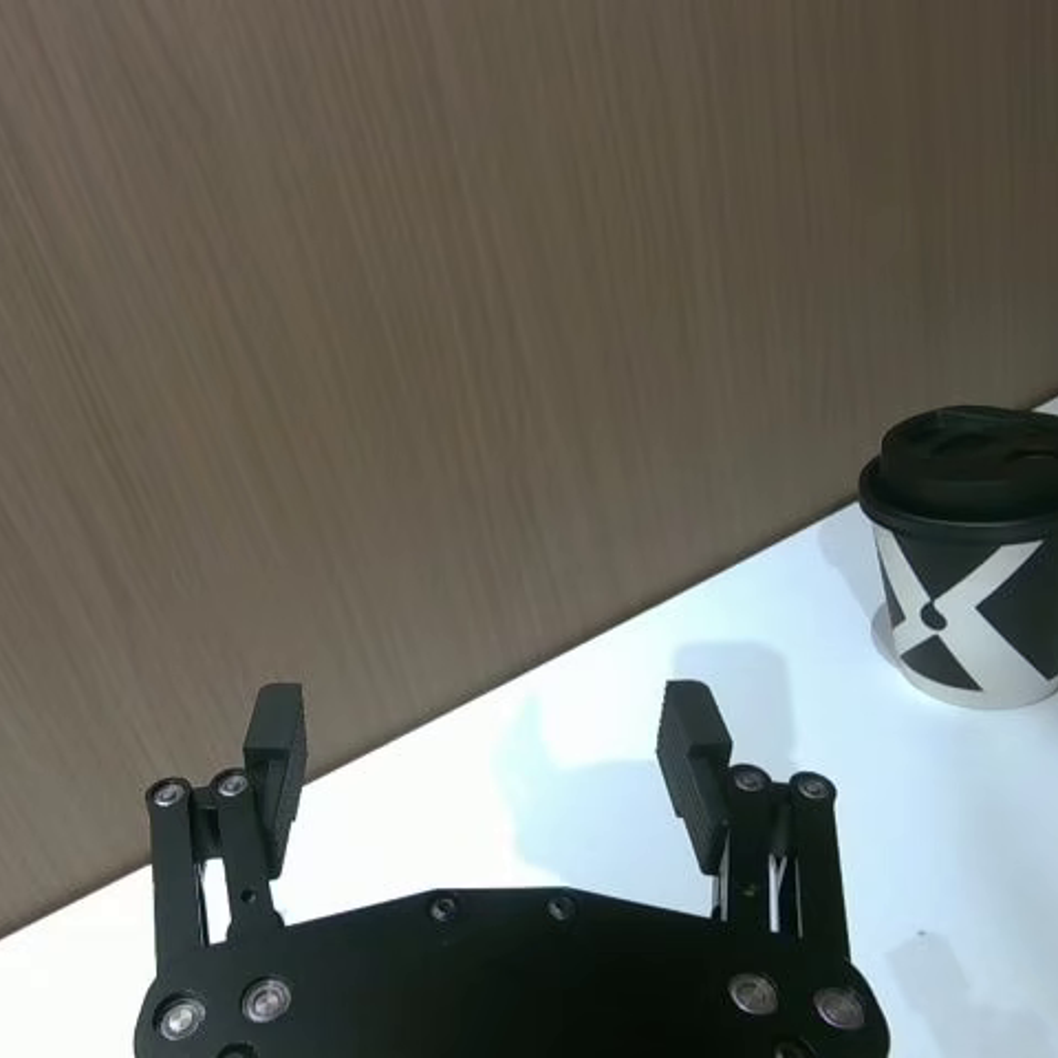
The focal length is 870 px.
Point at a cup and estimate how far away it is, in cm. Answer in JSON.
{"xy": [990, 501], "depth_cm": 31.3}
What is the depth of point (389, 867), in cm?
36.8
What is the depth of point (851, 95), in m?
0.456
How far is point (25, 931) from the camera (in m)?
0.384
